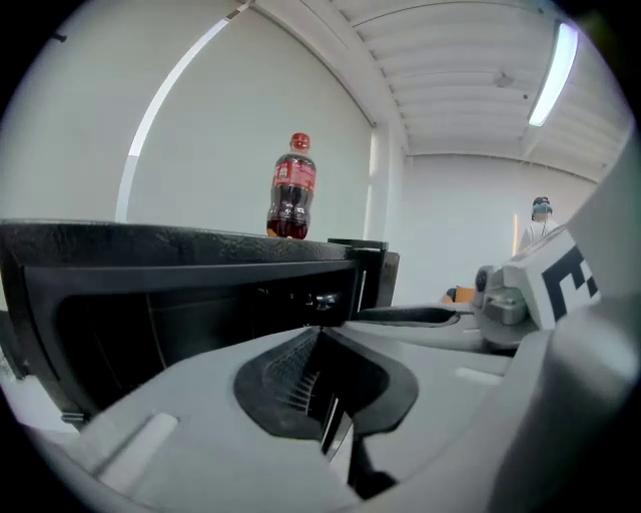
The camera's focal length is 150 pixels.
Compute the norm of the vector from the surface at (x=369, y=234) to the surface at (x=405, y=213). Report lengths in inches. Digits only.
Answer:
47.9
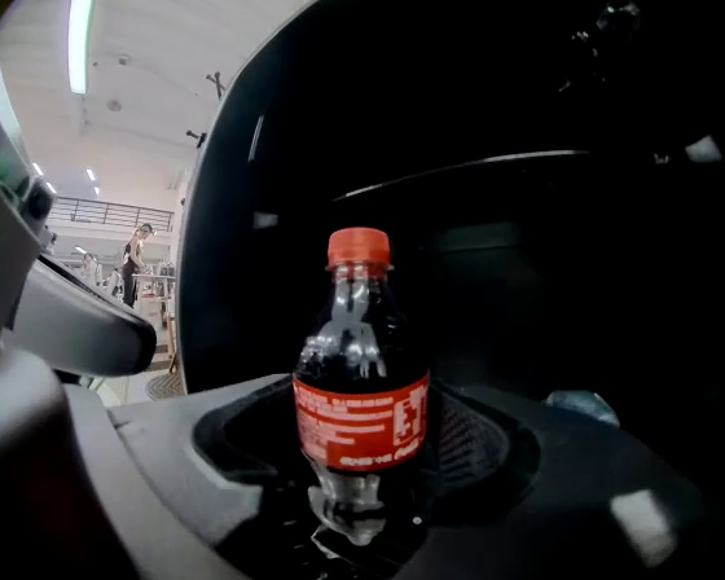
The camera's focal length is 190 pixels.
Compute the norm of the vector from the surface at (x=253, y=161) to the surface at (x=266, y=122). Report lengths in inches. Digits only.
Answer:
2.0
